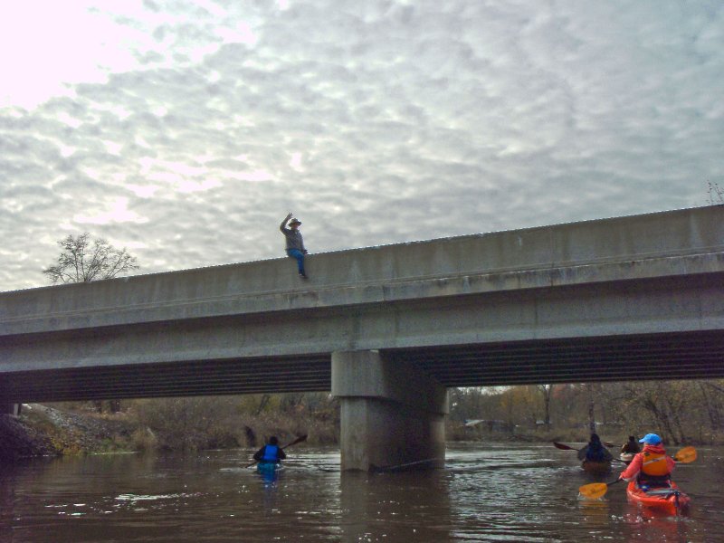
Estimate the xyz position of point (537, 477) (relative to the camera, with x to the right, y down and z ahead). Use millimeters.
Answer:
(4624, 5437, 17984)

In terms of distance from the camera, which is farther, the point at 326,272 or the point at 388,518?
the point at 326,272

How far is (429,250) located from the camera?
16359 mm

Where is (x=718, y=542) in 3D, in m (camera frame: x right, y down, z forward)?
(3.91, 2.97, 7.47)

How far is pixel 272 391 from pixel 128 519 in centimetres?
1783

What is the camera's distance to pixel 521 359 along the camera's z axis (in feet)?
64.2

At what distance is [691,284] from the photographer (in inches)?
549

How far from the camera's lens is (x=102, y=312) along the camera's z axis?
1955 centimetres

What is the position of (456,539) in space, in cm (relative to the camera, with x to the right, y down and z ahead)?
(106, 300, 761)

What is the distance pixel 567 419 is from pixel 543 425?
42.1 feet

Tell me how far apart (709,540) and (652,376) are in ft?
52.5

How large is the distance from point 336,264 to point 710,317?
8.57m

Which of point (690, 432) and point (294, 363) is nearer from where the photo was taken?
point (294, 363)

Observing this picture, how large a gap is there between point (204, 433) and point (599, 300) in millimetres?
29424

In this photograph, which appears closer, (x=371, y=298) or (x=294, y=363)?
(x=371, y=298)

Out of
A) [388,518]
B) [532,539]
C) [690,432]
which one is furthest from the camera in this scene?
[690,432]

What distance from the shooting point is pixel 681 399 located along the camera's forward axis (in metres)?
39.3

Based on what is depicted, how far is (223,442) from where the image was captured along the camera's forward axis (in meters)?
39.8

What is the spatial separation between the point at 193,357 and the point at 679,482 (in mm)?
12707

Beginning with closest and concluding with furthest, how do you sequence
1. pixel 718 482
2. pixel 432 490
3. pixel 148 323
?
pixel 432 490
pixel 718 482
pixel 148 323

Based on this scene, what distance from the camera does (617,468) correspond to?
21562 mm

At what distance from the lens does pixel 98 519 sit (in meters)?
9.63

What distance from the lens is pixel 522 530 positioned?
833 centimetres
